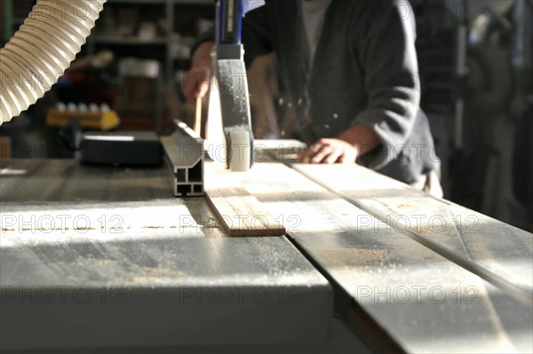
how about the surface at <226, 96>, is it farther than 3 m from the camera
no

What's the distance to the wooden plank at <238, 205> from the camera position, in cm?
around 174.6 cm

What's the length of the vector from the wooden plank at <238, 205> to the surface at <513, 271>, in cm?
around 46.5 cm

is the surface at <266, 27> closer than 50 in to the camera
no

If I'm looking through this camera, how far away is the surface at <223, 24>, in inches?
around 79.1 in

